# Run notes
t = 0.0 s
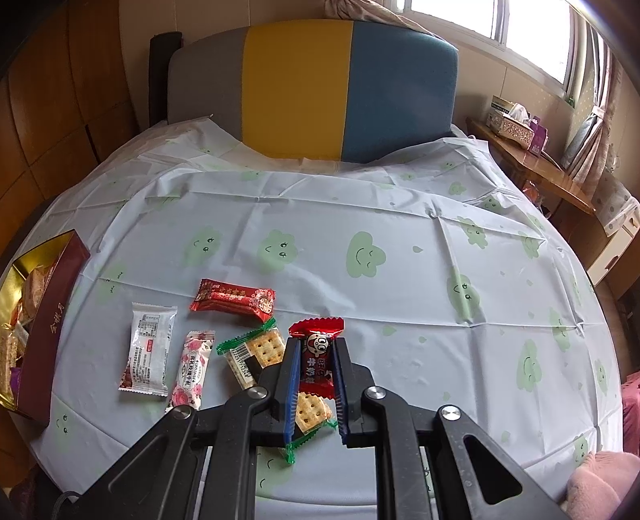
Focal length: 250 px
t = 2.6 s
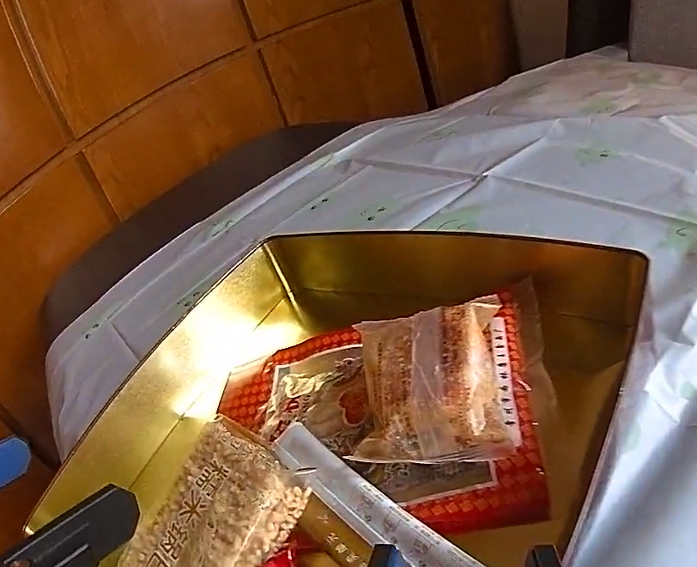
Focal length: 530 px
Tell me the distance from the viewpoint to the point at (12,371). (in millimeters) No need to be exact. 811 millimeters.
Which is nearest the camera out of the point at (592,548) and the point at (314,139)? The point at (592,548).
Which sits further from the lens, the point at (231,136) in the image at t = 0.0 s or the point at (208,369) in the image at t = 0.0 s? The point at (231,136) in the image at t = 0.0 s.
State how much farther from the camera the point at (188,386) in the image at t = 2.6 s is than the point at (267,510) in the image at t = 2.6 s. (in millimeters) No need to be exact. 139 millimeters.
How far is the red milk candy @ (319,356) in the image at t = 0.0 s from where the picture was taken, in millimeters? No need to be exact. 110 millimeters.
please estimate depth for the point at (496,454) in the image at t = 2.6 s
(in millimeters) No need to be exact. 199 millimeters.
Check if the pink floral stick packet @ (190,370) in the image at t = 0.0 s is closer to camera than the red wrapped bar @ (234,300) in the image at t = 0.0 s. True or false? True.
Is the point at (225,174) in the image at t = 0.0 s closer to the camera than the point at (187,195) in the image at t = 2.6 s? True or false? True.
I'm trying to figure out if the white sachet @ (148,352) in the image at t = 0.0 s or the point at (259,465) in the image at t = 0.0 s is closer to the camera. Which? The point at (259,465) in the image at t = 0.0 s.
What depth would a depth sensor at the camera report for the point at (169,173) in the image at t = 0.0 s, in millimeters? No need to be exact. 382 millimeters.
